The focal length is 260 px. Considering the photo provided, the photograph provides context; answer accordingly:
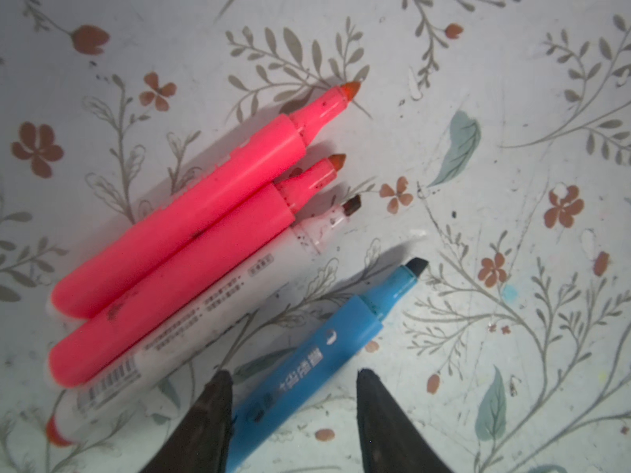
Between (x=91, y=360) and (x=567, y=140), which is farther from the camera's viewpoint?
(x=567, y=140)

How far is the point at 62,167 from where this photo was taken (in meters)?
0.088

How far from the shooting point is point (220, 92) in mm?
91

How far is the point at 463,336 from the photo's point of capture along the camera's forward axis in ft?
0.375

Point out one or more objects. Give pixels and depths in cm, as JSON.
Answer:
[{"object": "table", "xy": [514, 122], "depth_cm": 10.5}, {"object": "blue pen", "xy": [335, 347], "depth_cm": 9.2}]

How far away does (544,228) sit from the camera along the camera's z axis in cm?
11.2

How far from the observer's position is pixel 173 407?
0.103 m

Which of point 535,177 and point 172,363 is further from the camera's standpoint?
point 535,177

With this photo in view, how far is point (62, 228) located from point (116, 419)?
0.239ft

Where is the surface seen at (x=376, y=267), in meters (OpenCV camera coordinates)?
(0.023, 0.011, 0.106)

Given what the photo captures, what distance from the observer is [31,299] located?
0.301 ft

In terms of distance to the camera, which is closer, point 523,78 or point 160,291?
point 160,291

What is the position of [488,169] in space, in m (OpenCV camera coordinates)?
(0.066, -0.024, 0.106)

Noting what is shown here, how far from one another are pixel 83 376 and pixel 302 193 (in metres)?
0.093

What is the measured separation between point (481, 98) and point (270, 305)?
10.8cm

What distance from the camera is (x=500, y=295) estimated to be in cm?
11.4

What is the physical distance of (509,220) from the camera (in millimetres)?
110

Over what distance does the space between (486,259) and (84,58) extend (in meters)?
0.162
